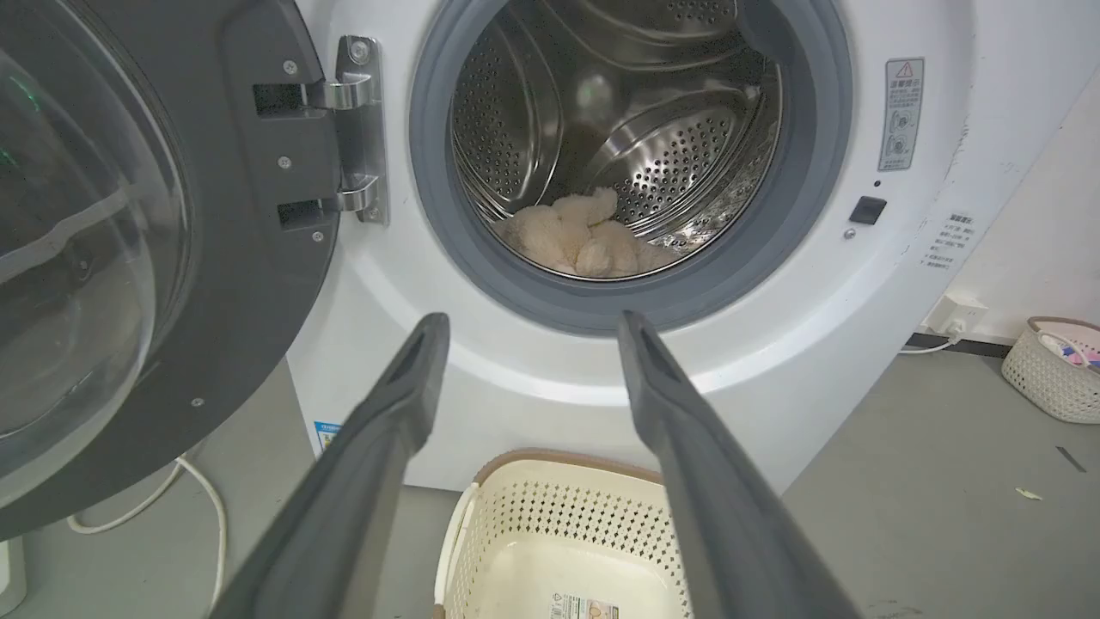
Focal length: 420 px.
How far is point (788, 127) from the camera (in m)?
0.332
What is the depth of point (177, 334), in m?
0.273
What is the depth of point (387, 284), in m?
0.399
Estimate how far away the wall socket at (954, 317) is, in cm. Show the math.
Actual size ≈ 10.8 cm
Endpoints: (942, 334), (970, 297)
Size in pixels = √((970 - 942)² + (334 - 297)²) = 46 px
Distance from the camera = focal length · actual size / size in pixels = 420 · 10.8 / 46 = 98.6 cm
